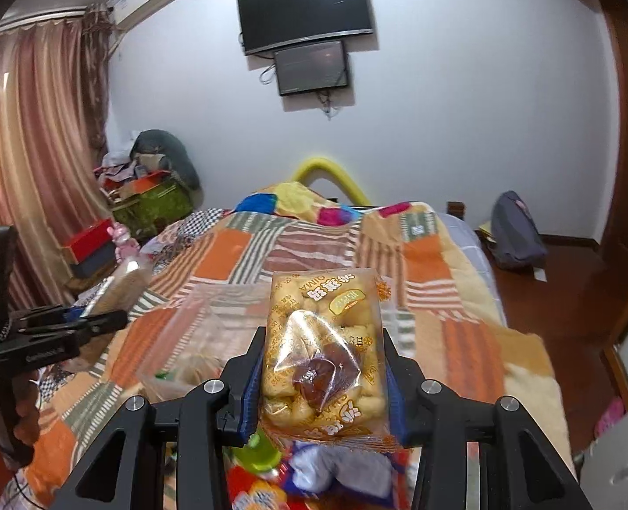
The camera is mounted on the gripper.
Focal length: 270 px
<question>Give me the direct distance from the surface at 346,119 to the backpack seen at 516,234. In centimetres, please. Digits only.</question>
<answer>112.9</answer>
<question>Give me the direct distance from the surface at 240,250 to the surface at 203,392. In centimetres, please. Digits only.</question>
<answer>65.7</answer>
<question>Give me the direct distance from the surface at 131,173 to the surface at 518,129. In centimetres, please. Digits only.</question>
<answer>242.8</answer>
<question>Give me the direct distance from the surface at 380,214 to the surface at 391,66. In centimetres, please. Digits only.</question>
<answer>102.3</answer>
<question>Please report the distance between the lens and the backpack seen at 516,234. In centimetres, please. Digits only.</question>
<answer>116.0</answer>
